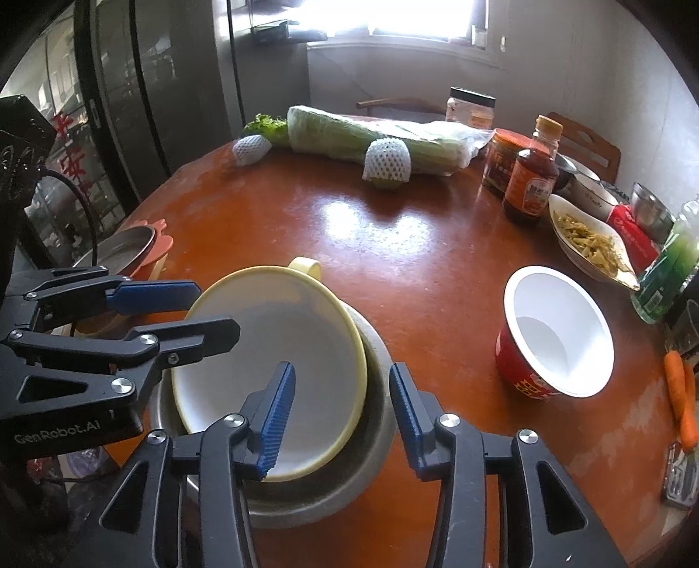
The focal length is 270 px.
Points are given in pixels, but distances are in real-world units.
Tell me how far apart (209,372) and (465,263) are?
0.244 m

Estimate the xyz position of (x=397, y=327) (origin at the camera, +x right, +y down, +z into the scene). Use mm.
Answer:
(41, 22, 207)

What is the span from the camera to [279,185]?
35.2 cm

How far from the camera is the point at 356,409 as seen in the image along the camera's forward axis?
0.111 meters

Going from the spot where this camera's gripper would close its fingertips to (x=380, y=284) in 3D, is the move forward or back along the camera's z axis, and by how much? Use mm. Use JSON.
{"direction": "forward", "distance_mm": 105}

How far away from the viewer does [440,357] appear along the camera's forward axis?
0.189 m

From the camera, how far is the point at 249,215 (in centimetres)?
30.7

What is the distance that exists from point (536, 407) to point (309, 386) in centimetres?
17.1

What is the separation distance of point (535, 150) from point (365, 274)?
0.887 feet

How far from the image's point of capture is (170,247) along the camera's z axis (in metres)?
0.198

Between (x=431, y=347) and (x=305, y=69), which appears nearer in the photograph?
(x=431, y=347)

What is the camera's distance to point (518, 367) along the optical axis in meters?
0.148

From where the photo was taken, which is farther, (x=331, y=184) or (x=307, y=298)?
(x=331, y=184)

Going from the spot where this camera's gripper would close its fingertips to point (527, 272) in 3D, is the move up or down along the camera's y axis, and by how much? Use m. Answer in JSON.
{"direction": "up", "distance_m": 0.056}

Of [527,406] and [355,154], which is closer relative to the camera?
[527,406]

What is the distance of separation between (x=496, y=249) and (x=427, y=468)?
0.269 m

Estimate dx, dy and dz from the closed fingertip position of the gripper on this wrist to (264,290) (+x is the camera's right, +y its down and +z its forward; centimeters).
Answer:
(-4.6, -4.1, 1.6)

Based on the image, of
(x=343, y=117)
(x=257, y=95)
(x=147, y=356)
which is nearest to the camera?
(x=147, y=356)

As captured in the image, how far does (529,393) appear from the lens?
0.153 m

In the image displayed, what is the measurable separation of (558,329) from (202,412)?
0.913 ft

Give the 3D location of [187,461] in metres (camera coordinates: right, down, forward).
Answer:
(-0.048, 0.049, 0.061)

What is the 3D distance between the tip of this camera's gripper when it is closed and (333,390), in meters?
0.012

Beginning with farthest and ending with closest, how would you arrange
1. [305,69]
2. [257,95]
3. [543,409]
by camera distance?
1. [305,69]
2. [257,95]
3. [543,409]

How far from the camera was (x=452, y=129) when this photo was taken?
30.5 centimetres

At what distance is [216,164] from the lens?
430 millimetres

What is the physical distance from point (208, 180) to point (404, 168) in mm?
319

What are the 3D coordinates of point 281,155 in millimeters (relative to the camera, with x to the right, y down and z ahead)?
(-114, -256, 425)
